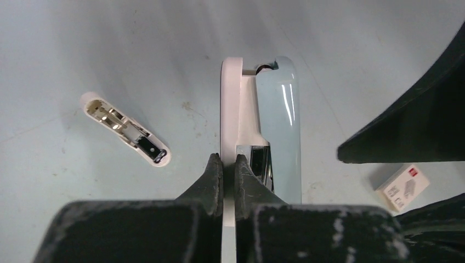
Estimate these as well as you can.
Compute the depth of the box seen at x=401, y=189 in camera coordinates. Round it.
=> 0.27 metres.
